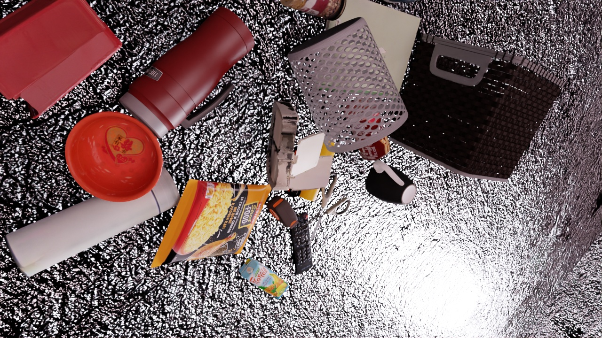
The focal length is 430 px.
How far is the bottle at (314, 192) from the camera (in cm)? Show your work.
Edge pixels: (329, 151), (306, 200)
Physical size parallel to the image plane ≈ 11.0 cm
Apparent size = √((329 - 306)² + (200 - 151)²) = 54 px
Distance = focal length · physical size / apparent size = 430 · 11.0 / 54 = 87.6 cm
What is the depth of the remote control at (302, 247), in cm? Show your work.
Edge pixels: (298, 215), (304, 271)
Physical size parallel to the image plane ≈ 12.5 cm
Apparent size = √((304 - 298)² + (271 - 215)²) = 56 px
Distance = focal length · physical size / apparent size = 430 · 12.5 / 56 = 96.0 cm
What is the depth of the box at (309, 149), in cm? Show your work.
Edge pixels: (286, 102), (286, 190)
Physical size parallel to the image plane ≈ 15.1 cm
Apparent size = 190 - 102 = 88 px
Distance = focal length · physical size / apparent size = 430 · 15.1 / 88 = 73.8 cm
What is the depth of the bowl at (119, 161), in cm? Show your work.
Edge pixels: (64, 155), (162, 155)
Physical size parallel to the image plane ≈ 13.8 cm
Apparent size = 162 - 64 = 98 px
Distance = focal length · physical size / apparent size = 430 · 13.8 / 98 = 60.6 cm
